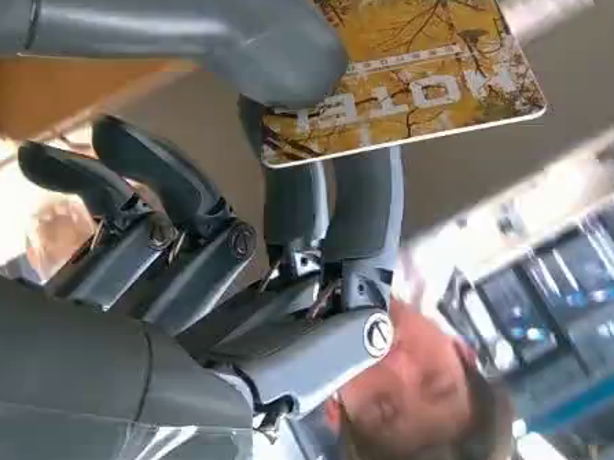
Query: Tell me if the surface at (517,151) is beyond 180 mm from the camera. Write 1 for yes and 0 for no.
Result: 1
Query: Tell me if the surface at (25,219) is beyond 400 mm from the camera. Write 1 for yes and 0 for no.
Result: 1
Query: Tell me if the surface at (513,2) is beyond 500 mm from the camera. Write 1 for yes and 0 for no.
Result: 0
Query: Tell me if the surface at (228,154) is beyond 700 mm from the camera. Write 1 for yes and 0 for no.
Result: 0
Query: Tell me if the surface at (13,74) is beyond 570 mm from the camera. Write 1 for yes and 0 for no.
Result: 0
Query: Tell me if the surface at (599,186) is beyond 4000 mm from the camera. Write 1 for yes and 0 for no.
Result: 0
